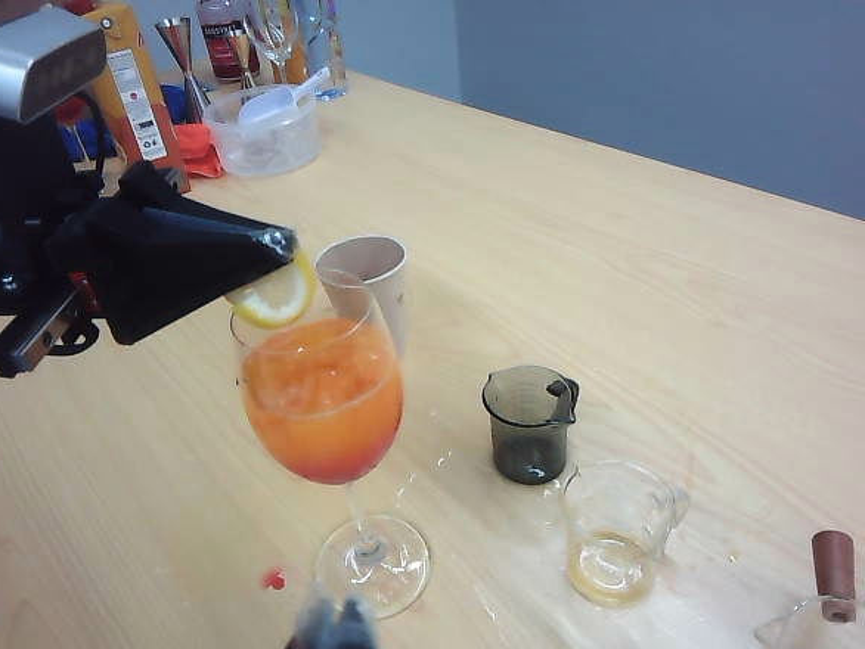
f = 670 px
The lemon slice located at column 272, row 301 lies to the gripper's left.
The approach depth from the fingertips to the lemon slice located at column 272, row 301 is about 9 in.
